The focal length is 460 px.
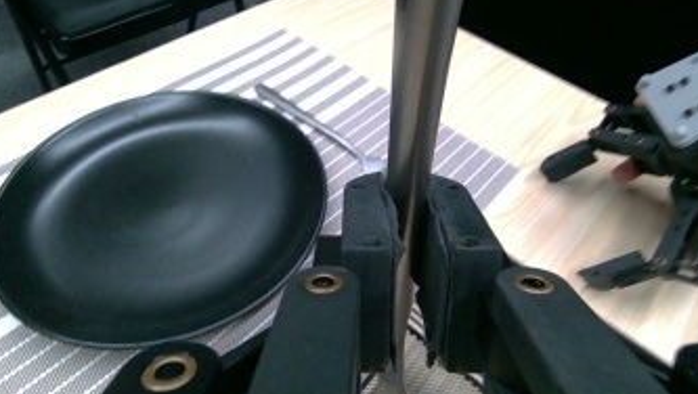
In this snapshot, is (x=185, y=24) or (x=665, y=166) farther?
(x=185, y=24)

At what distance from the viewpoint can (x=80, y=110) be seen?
0.389m

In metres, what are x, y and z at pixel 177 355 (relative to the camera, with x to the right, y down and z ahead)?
(-0.022, 0.021, 0.060)

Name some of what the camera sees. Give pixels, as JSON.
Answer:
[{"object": "metal utensil", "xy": [420, 97]}]

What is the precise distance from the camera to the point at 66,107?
390 mm

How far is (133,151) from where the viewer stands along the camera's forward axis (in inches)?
13.58

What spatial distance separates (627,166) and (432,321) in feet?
1.044

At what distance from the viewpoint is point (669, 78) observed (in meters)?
0.247

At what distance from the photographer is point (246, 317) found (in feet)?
0.913

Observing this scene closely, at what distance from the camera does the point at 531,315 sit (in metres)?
0.063

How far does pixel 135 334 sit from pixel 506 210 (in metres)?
0.258

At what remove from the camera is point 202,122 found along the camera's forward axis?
1.186 feet

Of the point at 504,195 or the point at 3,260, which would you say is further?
the point at 504,195

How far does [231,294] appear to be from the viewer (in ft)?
0.885

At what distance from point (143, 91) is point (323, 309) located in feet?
1.317

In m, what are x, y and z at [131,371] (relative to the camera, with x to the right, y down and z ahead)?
(-0.027, 0.022, 0.058)

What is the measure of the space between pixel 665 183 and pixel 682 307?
0.117 meters

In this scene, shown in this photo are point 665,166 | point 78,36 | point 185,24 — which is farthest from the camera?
point 185,24
